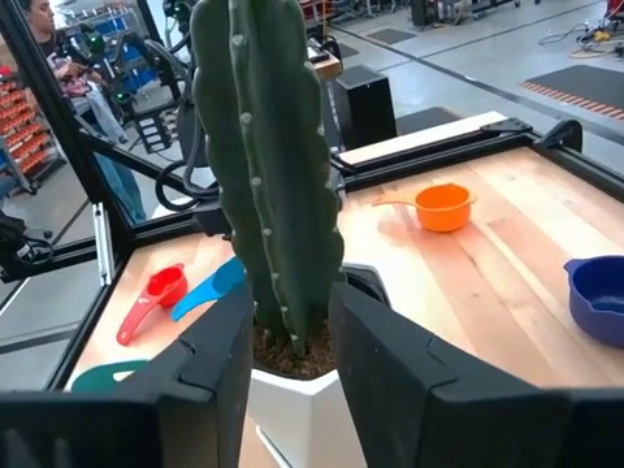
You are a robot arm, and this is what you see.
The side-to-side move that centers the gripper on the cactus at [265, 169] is 0.7 cm left.
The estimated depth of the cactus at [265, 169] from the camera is 21.0 cm.
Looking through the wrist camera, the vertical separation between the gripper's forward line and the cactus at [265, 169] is 1.1 cm up.
